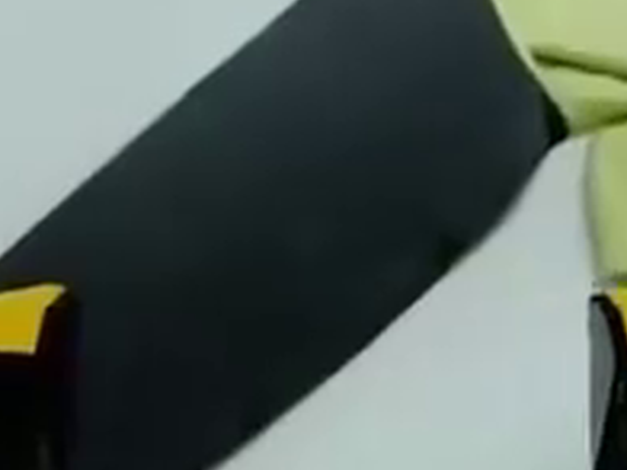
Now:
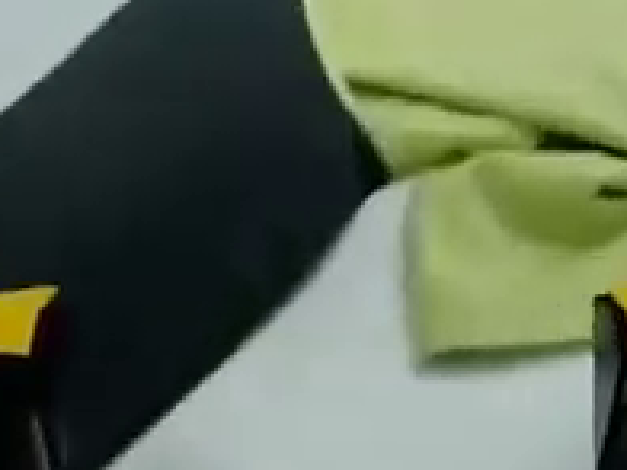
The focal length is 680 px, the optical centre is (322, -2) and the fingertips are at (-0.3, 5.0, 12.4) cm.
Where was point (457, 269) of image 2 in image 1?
out of view
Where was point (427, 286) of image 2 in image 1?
[607, 221]
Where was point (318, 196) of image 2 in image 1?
[512, 147]
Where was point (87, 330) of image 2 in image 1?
[284, 271]
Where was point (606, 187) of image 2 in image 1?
out of view
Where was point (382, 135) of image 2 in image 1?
[563, 99]
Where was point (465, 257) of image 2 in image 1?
out of view
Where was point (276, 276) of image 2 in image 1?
[478, 213]
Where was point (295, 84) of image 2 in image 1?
[487, 54]
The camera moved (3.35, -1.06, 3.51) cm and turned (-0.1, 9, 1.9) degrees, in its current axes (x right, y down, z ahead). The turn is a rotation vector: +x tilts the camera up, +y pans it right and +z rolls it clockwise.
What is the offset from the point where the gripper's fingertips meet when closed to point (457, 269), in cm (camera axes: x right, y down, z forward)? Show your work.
In image 1: out of view, so can't triangulate
Depth ~ 18.0 cm
Right of the camera ~ 3.9 cm
Down from the camera ~ 7.7 cm
Offset = (right, down, depth) - fingertips = (3.9, 7.7, 18.0) - (-0.3, 5.0, 12.4) = (4.2, 2.7, 5.6) cm
Between the fingers? no
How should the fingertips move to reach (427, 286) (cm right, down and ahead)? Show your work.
In image 1: (607, 221)
Lens distortion: significant, but it mostly cancels in the depth
Without the rotation = (607, 221) rotated by (0.1, -9, -1.9) degrees = (495, 201)
Parallax in y = 201 - 286 = -85 px
Pixels from centre = 201 - (-2) = 203 px
Depth = (focal length * move down - pixels from centre * move ahead) / parallax = (680 * (-1.06) - 203 * 3.51) / (-85) = (-720.8 - 712.53) / (-85) = -1433.33 / (-85) = 16.9 cm
Right of the camera ~ 2.8 cm
Down from the camera ~ 7.7 cm
Offset = (right, down, depth) - fingertips = (2.8, 7.7, 16.9) - (-0.3, 5.0, 12.4) = (3.1, 2.7, 4.5) cm
Between the fingers? no
